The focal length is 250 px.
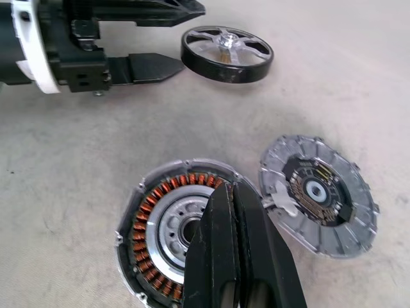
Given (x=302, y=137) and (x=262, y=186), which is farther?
(x=302, y=137)

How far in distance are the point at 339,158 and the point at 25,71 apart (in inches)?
8.94

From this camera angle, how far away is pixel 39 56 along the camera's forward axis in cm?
15.2

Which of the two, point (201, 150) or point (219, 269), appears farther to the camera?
point (201, 150)

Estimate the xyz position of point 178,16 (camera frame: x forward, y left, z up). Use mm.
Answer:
(197, 19, 108)

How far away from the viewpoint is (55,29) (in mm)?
151

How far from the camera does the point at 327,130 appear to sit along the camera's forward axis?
21.3cm

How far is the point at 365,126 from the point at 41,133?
0.269m

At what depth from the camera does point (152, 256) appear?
0.445ft

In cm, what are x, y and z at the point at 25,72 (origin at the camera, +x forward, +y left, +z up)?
(16.6, 11.7, 5.4)

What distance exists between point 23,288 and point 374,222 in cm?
21.5

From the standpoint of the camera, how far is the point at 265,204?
0.146m

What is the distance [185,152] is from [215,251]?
0.135 metres

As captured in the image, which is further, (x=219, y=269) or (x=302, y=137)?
(x=302, y=137)

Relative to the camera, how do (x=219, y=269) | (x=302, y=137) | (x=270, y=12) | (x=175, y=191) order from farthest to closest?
1. (x=270, y=12)
2. (x=302, y=137)
3. (x=175, y=191)
4. (x=219, y=269)

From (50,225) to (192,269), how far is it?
138 millimetres

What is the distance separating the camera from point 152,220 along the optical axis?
144 millimetres

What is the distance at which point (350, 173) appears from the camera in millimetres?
182

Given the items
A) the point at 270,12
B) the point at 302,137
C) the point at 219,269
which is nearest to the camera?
the point at 219,269

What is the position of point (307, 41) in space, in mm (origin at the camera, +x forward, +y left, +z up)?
(273, -115, 123)

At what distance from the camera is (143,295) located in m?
0.131

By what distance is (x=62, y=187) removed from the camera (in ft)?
0.575

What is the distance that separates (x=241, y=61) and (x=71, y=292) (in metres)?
0.227
